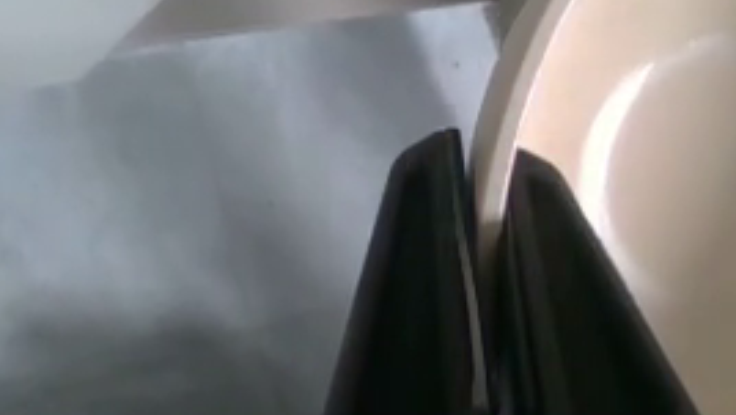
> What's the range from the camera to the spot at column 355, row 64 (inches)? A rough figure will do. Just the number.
35
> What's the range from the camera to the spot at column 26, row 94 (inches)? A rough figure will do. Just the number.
29
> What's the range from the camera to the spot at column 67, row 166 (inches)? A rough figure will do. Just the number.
30
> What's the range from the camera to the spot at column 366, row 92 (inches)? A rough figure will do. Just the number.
35
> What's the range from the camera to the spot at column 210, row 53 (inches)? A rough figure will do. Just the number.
32
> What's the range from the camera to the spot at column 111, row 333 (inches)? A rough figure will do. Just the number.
30
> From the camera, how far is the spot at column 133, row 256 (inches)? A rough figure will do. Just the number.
30
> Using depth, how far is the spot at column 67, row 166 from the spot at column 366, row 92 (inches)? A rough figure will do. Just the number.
12
